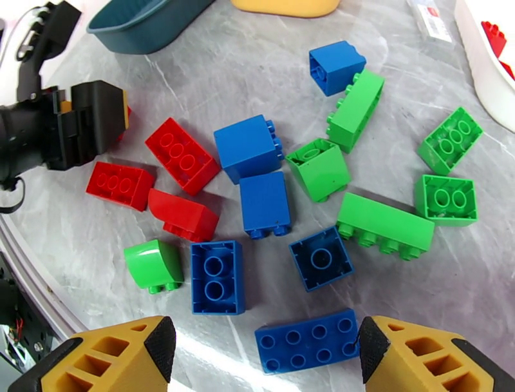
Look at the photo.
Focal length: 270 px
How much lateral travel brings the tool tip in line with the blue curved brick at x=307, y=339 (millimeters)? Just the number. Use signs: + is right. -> +24
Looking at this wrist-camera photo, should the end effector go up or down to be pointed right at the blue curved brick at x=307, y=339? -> down
